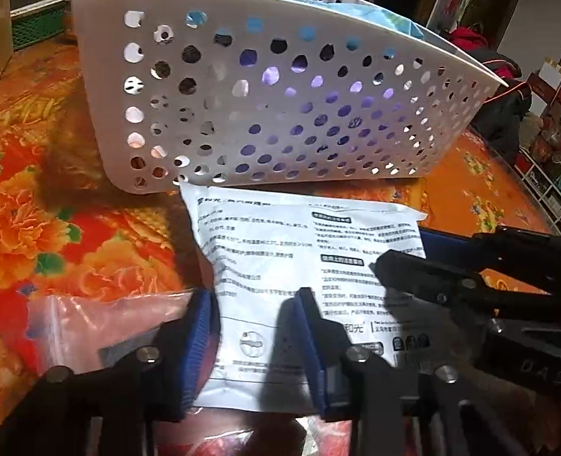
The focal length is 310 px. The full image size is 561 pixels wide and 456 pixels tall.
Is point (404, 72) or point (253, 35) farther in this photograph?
point (404, 72)

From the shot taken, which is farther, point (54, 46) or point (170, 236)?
point (54, 46)

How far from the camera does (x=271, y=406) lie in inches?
4.17

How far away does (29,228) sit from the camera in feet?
0.441

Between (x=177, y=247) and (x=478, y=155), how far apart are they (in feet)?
1.392

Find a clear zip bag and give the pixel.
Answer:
(101, 321)

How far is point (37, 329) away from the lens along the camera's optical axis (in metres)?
0.105

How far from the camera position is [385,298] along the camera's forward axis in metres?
0.144

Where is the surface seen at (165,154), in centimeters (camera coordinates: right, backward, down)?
(-5.7, -14.2, -3.7)

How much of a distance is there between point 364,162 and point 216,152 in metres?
0.104

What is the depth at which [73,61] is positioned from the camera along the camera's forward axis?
27.1 cm

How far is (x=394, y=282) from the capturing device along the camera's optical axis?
0.463 feet

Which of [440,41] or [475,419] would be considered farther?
[440,41]

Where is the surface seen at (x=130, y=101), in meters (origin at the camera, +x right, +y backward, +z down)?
(-0.062, -0.110, -0.053)

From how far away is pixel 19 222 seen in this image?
13.4 centimetres

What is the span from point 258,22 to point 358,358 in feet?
0.388

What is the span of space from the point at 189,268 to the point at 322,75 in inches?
4.54

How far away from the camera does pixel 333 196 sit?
21.7 centimetres
